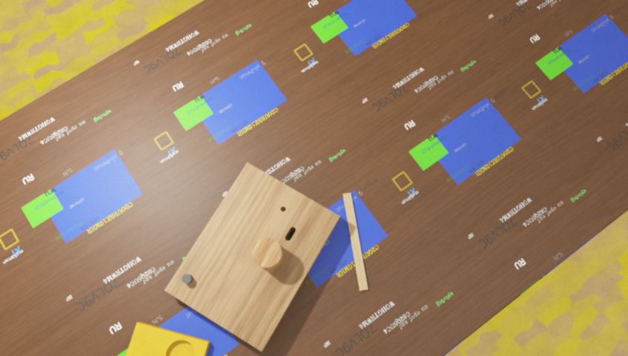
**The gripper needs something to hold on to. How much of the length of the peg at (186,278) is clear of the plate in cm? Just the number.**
1.0

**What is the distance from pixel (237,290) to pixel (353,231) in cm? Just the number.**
16.9

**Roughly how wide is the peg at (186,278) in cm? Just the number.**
1.1

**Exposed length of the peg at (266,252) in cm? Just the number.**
3.5

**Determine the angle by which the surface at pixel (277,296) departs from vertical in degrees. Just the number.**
90

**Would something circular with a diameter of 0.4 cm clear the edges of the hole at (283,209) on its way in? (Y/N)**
Y

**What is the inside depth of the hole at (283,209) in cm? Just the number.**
0.8

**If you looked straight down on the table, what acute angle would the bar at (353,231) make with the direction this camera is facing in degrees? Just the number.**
12

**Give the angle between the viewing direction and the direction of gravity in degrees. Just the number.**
14

